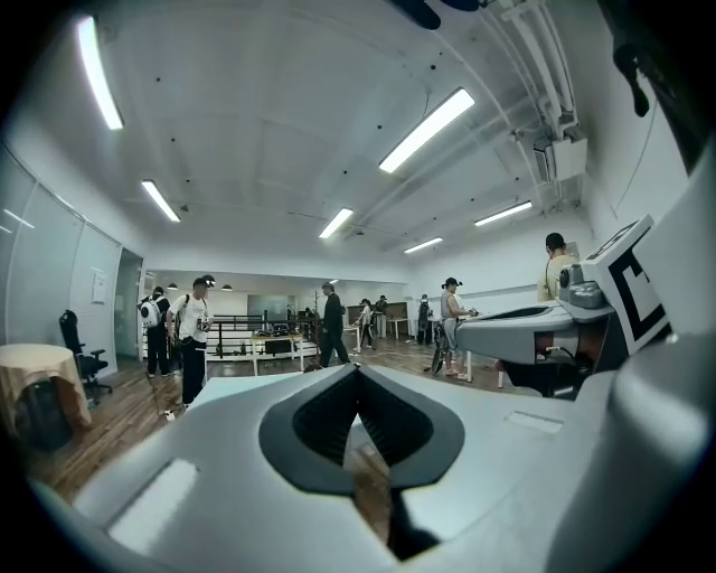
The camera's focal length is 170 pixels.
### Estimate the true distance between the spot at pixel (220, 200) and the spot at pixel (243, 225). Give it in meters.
Estimated: 0.869m.

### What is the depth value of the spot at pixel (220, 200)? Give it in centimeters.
298.5cm or so.

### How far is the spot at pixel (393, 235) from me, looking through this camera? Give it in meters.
Somewhere near 4.967m.

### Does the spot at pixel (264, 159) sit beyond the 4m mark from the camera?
No.

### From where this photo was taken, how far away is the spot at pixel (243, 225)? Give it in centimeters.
375.6cm from the camera.

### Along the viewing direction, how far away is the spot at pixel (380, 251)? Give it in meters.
Depth: 5.933m.

